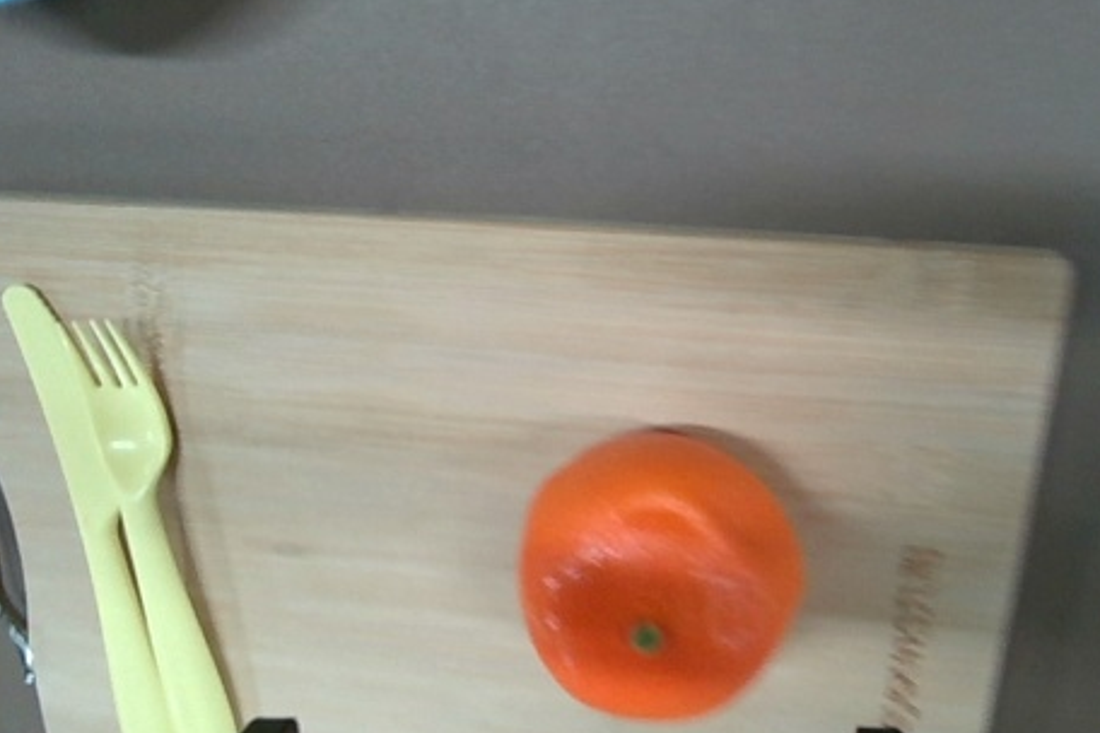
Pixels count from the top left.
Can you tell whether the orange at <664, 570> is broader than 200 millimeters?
No
